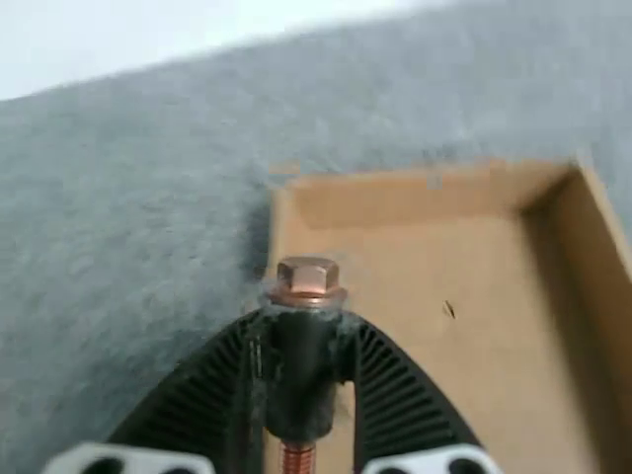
For this image, determine the depth of the point at 436,337. 225 mm
From the camera, how far is the sleeved bolt at 309,281? 114 mm
In this photo, does the point at 307,214 lie less than 500 mm from the point the shot was taken from? yes
How far is the point at 112,94 away from the sleeved bolt at 309,281? 325 mm
Please tell me the depth of the point at 114,104 as seen from the camera. 355 mm
How far does the point at 436,337 sit from the point at 307,214? 97 mm
How far away does the point at 22,50 sit from the point where this was shot? 317 mm
